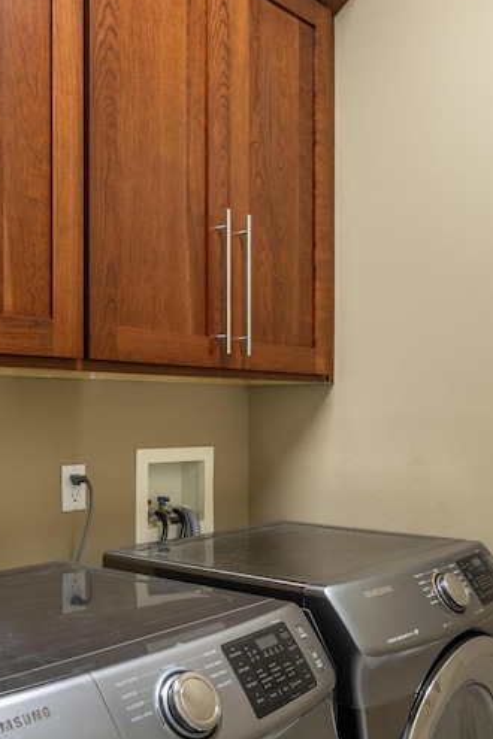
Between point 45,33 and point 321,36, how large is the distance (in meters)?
0.94

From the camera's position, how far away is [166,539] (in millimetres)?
2146

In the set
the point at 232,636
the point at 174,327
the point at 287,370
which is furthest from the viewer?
the point at 287,370

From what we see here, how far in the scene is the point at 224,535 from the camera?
1978 mm

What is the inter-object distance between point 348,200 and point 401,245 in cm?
21

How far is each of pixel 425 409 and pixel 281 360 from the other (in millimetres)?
381

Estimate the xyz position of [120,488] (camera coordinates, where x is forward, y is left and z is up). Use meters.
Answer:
(2.06, 0.31, -0.30)

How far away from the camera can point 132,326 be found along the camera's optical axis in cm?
165

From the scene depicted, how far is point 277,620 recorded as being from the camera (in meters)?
1.21

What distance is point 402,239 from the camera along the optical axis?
213 cm

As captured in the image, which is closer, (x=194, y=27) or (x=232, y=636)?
(x=232, y=636)

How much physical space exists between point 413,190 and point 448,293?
0.92ft

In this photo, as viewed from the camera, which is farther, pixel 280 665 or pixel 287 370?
pixel 287 370

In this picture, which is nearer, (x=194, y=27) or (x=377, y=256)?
(x=194, y=27)

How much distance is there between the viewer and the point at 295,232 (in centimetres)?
212

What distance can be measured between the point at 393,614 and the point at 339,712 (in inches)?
7.9

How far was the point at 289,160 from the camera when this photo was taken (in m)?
2.11

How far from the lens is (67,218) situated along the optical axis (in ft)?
5.06

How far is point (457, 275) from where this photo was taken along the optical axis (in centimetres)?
203

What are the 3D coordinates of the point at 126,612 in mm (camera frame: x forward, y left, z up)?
(1228, 181, -368)

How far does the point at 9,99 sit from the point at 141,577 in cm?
86

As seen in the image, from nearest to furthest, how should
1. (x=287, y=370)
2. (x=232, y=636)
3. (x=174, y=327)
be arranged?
(x=232, y=636), (x=174, y=327), (x=287, y=370)

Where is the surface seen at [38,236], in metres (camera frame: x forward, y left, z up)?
(1.49, 0.36, 0.23)
